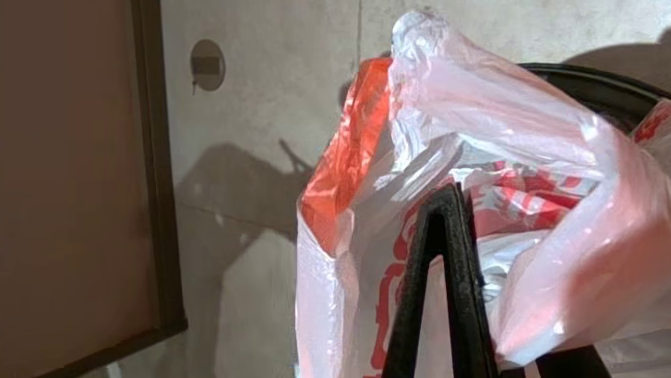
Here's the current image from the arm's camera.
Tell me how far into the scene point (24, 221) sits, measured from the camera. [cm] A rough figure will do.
It's 70 centimetres away.
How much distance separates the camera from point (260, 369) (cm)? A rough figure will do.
Roughly 79 centimetres.
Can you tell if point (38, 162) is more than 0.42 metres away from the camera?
Yes
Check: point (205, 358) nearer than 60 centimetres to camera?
No
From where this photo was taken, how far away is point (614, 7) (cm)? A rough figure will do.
The camera is 44 centimetres from point (614, 7).
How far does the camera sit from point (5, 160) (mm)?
Somewhere near 675 millimetres.
